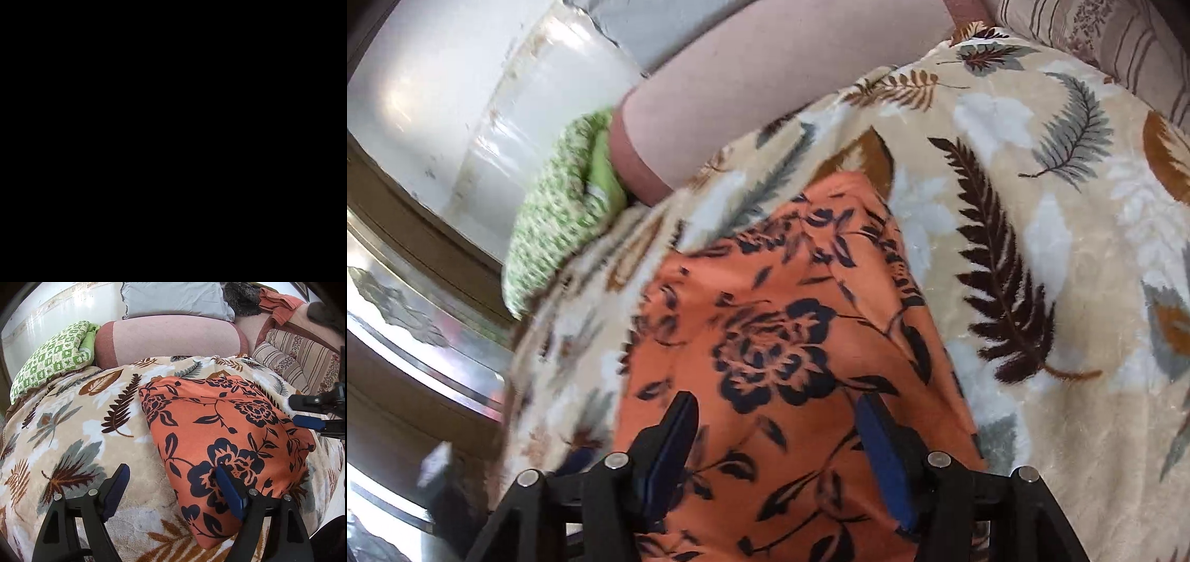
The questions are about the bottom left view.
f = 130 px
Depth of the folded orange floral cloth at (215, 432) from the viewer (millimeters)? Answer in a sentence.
The distance between the lens and the folded orange floral cloth at (215, 432) is 140 millimetres.
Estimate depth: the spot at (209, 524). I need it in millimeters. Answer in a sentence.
From the look of it, the spot at (209, 524) is 84 millimetres from the camera.
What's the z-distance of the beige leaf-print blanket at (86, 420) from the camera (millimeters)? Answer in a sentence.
The camera sees the beige leaf-print blanket at (86, 420) at a depth of 239 millimetres.
